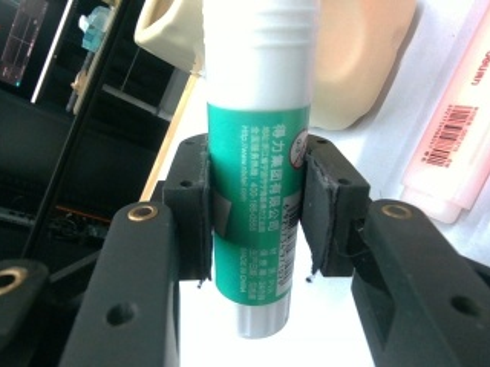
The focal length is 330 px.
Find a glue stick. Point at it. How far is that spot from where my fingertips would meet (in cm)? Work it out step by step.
Where the fingertips would meet: pixel (250, 169), depth ≈ 10.8 cm
Glue stick: pixel (259, 31), depth ≈ 6.9 cm
Ahead = object depth - fingertip depth = 6.9 - 10.8 = -3.9 cm
Right of the fingertips ≈ 0.0 cm
Down from the fingertips ≈ -2.7 cm
Distance = sqrt(ahead^2 + right^2 + down^2) = sqrt((-3.9)^2 + 0.0^2 + (-2.7)^2) = 4.7 cm
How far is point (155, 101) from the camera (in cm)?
163.4
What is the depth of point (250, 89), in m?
0.072
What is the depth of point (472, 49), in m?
0.121
